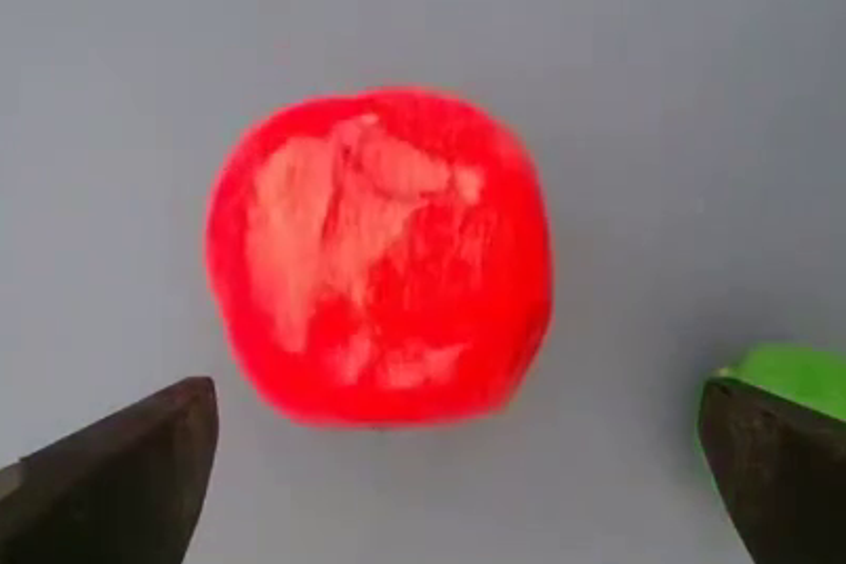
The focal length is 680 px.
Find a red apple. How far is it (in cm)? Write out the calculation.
Position in the image: (381, 257)
Endpoints: (207, 256), (550, 256)
Apparent size = 550 - 207 = 343 px
Actual size ≈ 6.9 cm
Depth = focal length * actual size / apparent size = 680 * 6.9 / 343 = 13.7 cm
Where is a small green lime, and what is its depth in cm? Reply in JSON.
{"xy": [823, 388], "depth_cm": 16.2}
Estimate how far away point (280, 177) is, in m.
0.129
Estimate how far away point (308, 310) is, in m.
0.127
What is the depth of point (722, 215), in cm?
19.7
